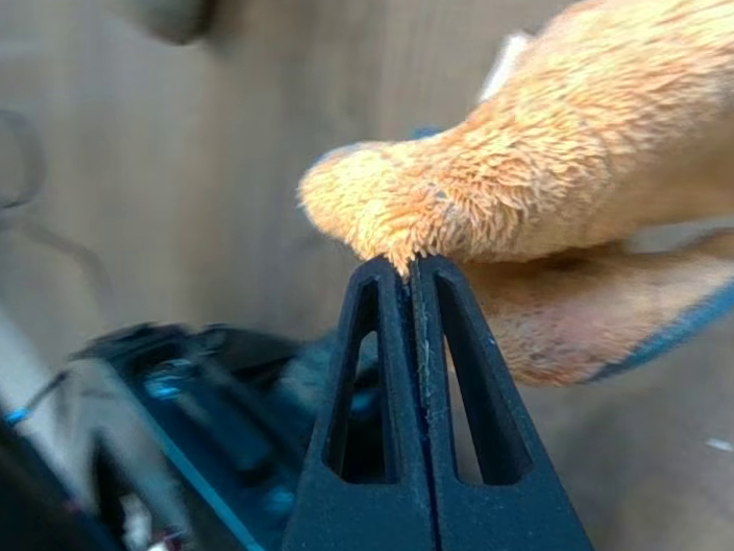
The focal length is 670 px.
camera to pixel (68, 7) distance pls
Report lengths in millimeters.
approx. 923 mm
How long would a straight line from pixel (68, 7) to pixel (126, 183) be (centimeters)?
approx. 24.7 cm
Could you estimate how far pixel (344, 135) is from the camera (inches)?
approx. 25.0 in
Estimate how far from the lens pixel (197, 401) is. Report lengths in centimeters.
approx. 51.7 cm
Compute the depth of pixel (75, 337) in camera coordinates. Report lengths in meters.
approx. 1.314 m
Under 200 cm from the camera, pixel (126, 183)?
yes
